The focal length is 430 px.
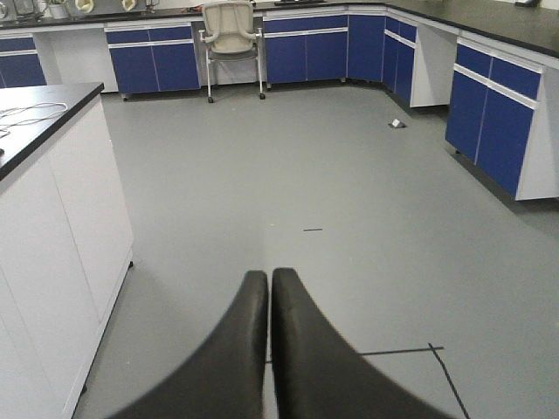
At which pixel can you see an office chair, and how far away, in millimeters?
(231,36), 3584 millimeters

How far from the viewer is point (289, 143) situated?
2.878m

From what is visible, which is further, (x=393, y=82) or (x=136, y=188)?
(x=393, y=82)

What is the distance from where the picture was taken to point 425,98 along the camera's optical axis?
3.085 metres

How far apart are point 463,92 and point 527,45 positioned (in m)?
0.569

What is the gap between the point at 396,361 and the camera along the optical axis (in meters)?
1.312

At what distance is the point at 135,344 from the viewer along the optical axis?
1419mm

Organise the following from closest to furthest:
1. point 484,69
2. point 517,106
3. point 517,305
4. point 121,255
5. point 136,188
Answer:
point 517,305
point 121,255
point 517,106
point 484,69
point 136,188

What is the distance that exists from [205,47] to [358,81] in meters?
1.488

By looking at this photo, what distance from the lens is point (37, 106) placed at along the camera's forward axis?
1292 mm

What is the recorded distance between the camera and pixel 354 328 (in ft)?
4.712

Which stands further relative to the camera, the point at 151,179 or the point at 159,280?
the point at 151,179

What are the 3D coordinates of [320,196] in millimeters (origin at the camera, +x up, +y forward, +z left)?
(-18, 2219, -272)

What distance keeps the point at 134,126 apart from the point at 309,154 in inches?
59.99

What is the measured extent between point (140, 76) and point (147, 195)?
1.943 metres

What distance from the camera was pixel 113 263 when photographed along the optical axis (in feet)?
5.137

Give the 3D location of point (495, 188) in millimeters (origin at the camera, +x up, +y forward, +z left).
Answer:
(24, 2169, -1147)

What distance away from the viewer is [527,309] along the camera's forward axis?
1464 millimetres
